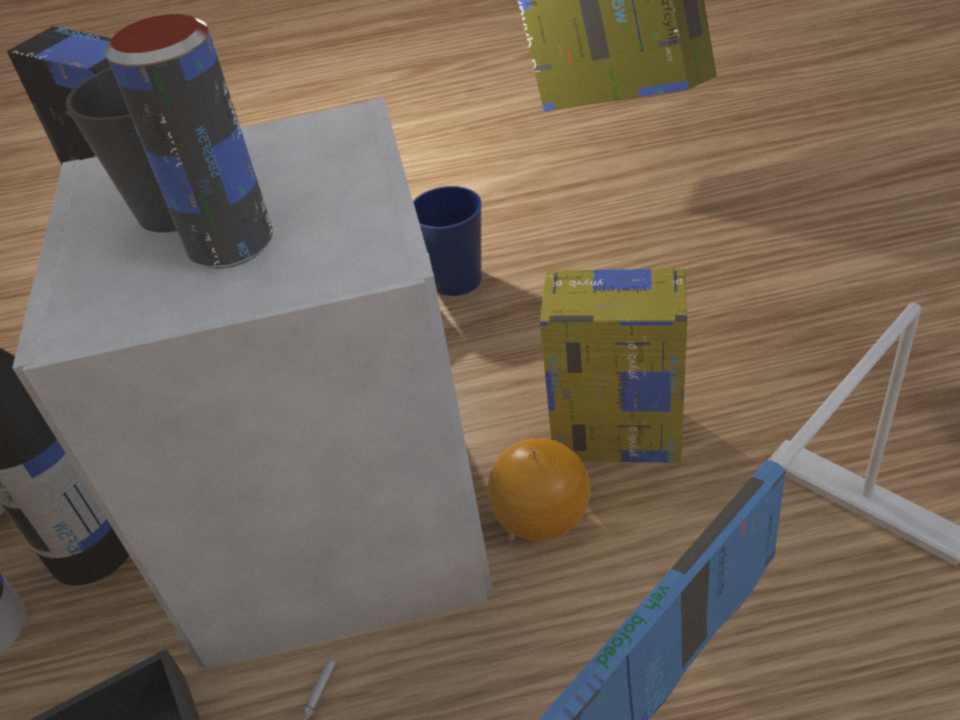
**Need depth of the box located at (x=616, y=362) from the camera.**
Somewhere near 74.6 cm.

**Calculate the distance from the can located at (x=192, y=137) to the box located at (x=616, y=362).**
I'd say 37.9 cm.

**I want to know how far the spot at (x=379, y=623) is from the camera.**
73.2 cm.

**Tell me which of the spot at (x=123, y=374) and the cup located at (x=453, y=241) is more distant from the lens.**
The cup located at (x=453, y=241) is further.

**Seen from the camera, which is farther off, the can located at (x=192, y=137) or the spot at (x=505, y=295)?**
The spot at (x=505, y=295) lies farther out.

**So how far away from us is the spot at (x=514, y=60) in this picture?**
Looks like 141.4 cm.

